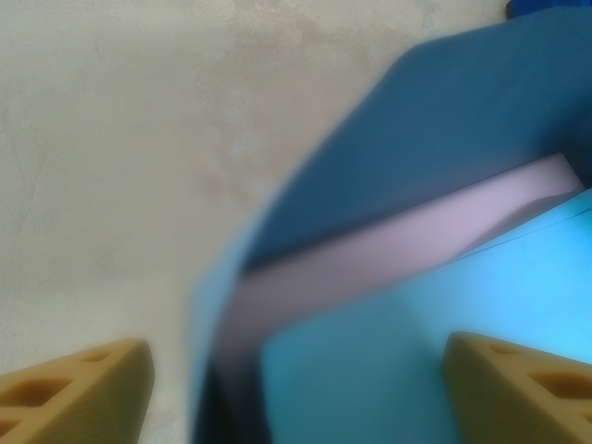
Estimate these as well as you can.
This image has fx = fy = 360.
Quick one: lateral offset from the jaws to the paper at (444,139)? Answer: Probably 3.9 cm right.
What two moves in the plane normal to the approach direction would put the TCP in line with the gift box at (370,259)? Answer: About 2.3 cm right and 1.3 cm up.
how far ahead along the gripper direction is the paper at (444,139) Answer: It's 2.4 cm.
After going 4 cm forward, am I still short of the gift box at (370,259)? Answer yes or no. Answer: No
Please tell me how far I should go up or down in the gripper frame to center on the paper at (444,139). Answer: Roughly 5.0 cm up.
